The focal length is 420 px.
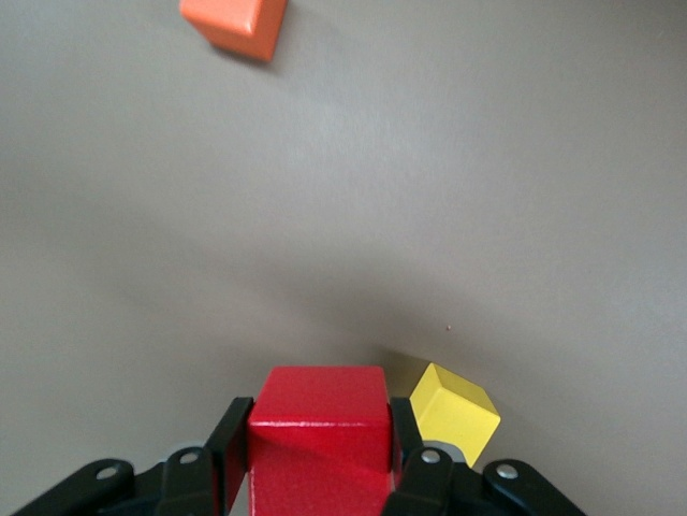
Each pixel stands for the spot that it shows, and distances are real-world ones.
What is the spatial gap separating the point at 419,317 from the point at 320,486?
201 millimetres

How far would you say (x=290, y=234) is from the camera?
0.324 metres

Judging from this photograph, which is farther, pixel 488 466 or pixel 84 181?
pixel 84 181

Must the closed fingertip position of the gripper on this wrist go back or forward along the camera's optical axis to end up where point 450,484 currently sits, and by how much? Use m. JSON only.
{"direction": "back", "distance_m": 0.058}

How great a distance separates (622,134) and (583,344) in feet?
0.522

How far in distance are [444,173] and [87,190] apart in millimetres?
281

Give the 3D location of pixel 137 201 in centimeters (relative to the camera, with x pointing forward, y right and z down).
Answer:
(32.8, -16.5, -4.8)

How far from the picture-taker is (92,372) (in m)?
0.349

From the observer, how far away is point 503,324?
0.324 meters

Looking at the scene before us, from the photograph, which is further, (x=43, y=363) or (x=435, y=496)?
(x=43, y=363)

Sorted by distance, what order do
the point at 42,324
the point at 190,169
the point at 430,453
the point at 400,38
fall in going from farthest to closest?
the point at 42,324 > the point at 190,169 > the point at 400,38 > the point at 430,453

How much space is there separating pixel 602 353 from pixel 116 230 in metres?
0.397

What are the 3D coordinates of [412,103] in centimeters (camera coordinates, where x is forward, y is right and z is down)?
(30.6, 4.9, -11.7)

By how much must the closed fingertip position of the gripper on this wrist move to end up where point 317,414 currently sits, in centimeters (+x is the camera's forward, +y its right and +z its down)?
(-2.1, 0.0, -1.0)

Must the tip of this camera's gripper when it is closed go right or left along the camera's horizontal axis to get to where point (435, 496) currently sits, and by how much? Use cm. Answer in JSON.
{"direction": "right", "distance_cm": 3.1}

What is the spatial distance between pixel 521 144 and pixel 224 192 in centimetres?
22.6

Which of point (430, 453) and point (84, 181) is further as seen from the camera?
point (84, 181)

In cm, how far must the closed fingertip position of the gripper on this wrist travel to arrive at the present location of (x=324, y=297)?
16.9

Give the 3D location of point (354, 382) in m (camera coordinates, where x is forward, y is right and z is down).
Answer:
(0.170, 0.003, 0.049)

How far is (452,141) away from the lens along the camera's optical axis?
0.308 m

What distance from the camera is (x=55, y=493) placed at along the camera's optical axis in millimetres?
98

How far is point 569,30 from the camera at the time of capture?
292 mm

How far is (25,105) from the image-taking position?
0.322 m

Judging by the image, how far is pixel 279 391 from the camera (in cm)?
15.8

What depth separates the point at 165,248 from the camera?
0.331m

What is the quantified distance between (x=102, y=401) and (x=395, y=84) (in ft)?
1.157

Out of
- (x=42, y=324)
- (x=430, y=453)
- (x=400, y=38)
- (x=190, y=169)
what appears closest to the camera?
(x=430, y=453)
